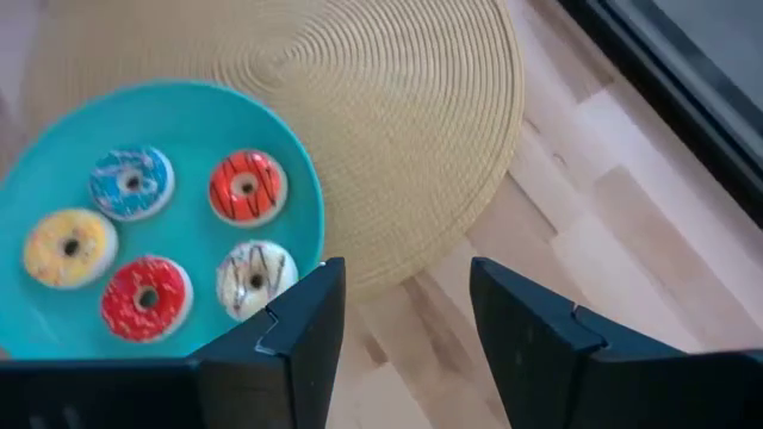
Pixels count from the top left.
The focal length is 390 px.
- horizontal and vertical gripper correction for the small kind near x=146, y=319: left: 5.8 inches, down: 3.2 inches
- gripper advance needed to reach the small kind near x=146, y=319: 3.7 inches
